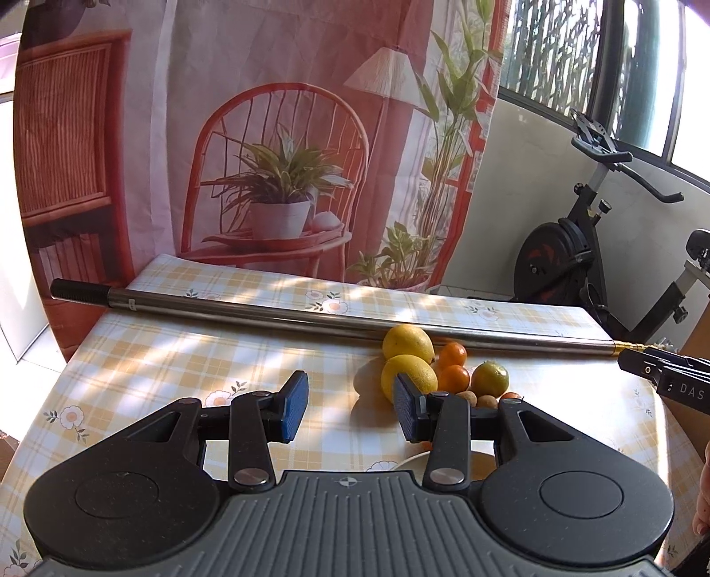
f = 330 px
Q: What's the depth of the spot at (530, 228) in this frame, in inches? No need to be exact. Don't use digits.
A: Fifty-nine inches
Q: Find out if the metal pole at (266, 313) is farther than 8 inches from the camera
Reply YES or NO.
A: YES
Q: What's the distance between the metal pole at (266, 313) and the fruits at (452, 378), in inches? No need to be exact. Don't use digits.
A: Nine inches
Q: How far does the camera sit from the checked tablecloth at (178, 355), in inches? No need to be exact. Don't use digits.
A: Fourteen inches
Q: What is the distance between the camera and the spot at (501, 274), in inches? No need to be exact. Don't use digits.
A: Sixty-four inches
